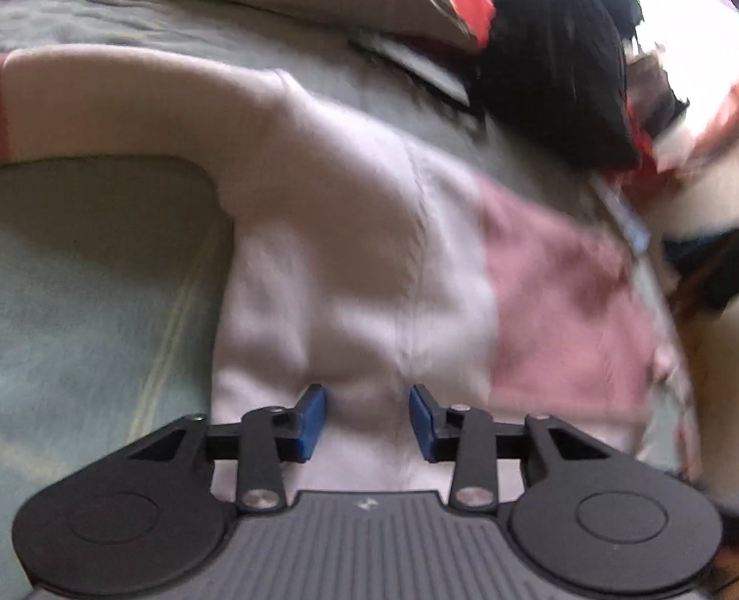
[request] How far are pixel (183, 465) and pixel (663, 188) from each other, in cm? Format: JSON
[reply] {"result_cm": 231.5}
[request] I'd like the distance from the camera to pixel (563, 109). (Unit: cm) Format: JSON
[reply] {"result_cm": 41.2}
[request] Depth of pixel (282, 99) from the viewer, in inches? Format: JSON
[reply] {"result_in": 6.0}
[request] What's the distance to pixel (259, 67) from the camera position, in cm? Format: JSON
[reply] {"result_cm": 25.9}
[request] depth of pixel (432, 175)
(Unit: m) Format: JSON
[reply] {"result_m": 0.222}
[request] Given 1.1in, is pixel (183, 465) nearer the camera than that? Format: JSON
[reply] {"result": false}
